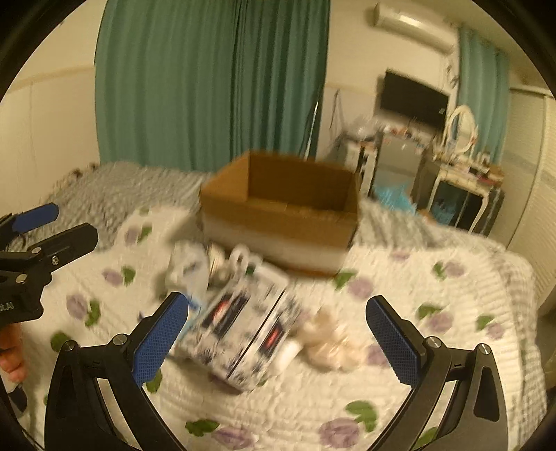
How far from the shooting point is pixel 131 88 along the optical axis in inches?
28.13

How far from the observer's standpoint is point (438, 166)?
1401 millimetres

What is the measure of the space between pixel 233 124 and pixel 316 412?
224.9 centimetres

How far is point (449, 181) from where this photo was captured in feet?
4.577

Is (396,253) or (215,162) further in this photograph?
(215,162)

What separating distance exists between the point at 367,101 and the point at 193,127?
61.03 inches

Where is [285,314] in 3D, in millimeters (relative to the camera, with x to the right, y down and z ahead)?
(8, 81, 203)

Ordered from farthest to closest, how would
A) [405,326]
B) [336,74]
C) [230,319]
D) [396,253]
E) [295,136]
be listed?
[295,136] > [336,74] > [396,253] > [230,319] > [405,326]

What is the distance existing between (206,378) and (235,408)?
0.046 meters

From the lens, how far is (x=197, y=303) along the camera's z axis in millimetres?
210

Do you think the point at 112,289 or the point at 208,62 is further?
the point at 208,62

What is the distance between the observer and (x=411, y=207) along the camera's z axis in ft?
4.328

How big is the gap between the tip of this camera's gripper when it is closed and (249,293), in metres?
0.092

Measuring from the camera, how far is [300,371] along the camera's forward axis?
20.0 cm

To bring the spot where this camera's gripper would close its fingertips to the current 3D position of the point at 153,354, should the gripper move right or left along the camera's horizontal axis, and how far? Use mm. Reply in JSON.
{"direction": "left", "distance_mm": 50}

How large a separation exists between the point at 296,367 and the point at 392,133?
6.062 feet

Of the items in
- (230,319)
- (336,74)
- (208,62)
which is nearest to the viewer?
(230,319)

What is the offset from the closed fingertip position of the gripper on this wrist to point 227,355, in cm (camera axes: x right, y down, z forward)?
(-4.3, 6.7, 2.8)

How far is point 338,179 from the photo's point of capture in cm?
39.1

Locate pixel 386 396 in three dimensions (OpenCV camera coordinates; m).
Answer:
(0.121, 0.182, 0.163)

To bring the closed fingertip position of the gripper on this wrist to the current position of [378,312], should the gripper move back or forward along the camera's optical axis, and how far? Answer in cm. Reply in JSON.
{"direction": "back", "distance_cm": 4.1}

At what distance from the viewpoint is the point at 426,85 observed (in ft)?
4.173

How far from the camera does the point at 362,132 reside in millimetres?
1512

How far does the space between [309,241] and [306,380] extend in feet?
0.551

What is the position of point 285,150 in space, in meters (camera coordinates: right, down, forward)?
(0.077, -0.839, 2.071)

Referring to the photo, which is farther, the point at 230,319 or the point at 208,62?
the point at 208,62

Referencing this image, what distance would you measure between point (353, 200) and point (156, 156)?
48.93 inches
